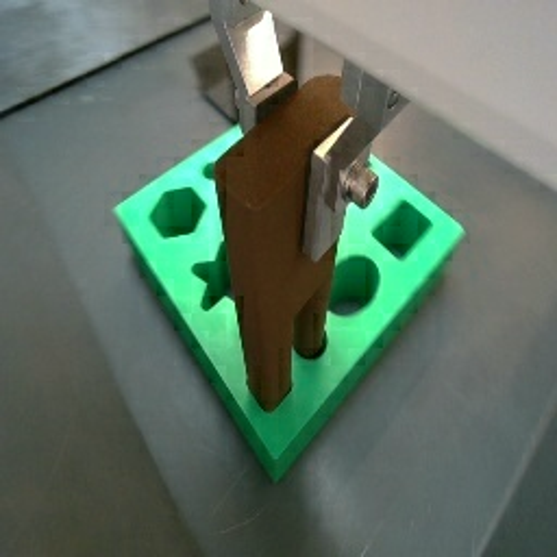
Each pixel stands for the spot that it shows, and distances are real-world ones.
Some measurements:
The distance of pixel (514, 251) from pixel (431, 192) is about 3.8 inches.
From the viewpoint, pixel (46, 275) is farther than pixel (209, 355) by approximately 2.8 inches.
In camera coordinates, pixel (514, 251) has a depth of 14.1 inches.
